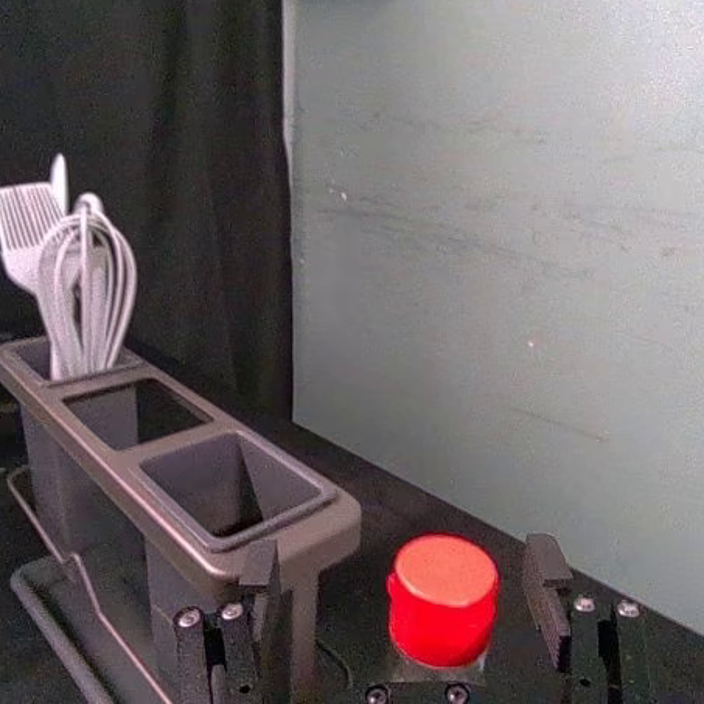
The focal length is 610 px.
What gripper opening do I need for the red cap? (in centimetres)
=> About 2.8 cm
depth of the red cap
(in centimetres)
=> About 16.3 cm
